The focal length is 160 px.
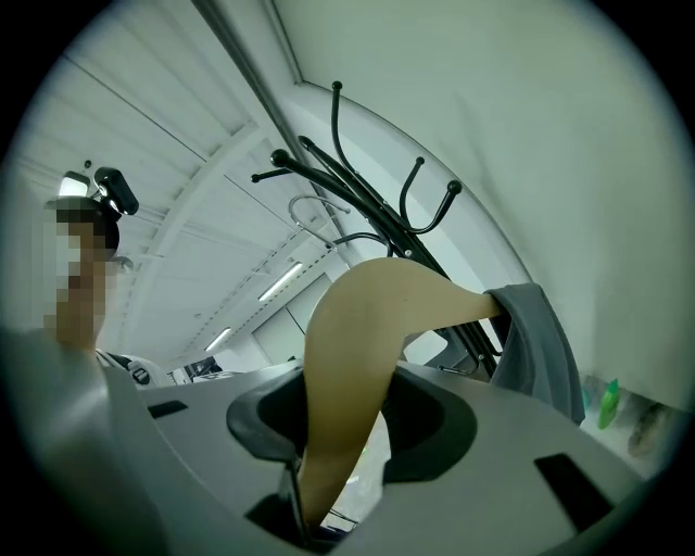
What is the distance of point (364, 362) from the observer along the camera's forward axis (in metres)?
0.09

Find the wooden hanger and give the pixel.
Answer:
[374,316]

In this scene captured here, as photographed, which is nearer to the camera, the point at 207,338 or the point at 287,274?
the point at 287,274

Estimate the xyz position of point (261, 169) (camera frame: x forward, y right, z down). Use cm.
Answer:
(133.8, -86.8, -105.5)

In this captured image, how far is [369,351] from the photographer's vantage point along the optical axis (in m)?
0.09

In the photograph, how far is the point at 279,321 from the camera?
16.528 feet

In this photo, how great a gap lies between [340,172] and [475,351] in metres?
0.45

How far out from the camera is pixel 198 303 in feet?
7.49

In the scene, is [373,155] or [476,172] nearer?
[476,172]

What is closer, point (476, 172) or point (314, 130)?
point (476, 172)

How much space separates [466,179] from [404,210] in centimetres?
35.2

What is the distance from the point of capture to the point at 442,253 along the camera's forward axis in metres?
0.56

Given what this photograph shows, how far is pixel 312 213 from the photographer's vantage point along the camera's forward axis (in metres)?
2.59

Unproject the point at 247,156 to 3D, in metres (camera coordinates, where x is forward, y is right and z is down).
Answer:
(1.122, -0.904, -1.062)

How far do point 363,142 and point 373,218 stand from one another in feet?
1.63

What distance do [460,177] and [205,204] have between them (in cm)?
194.8

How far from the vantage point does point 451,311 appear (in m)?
0.10

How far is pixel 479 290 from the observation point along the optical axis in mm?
475
